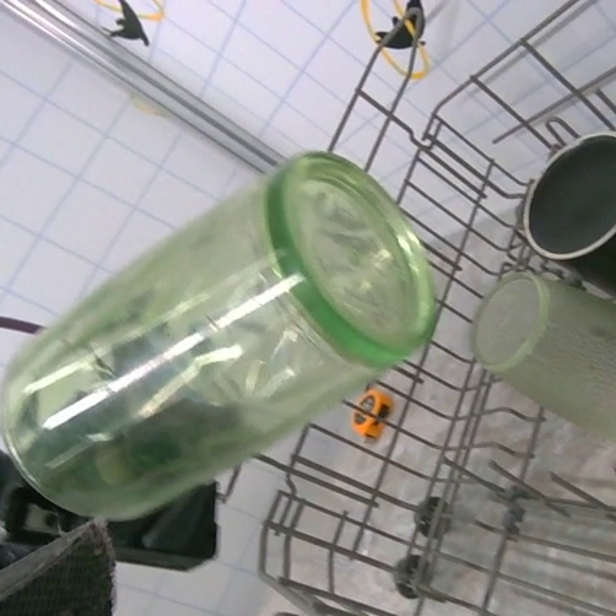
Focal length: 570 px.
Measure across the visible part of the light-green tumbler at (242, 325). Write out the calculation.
Actual span ≈ 14.9 cm
Edge pixels: (18, 467), (407, 222)
Apparent span = sqrt((407 - 18)^2 + (467 - 222)^2) = 460 px
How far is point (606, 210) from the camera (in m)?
0.315
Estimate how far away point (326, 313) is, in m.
0.138
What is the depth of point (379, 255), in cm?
16.2
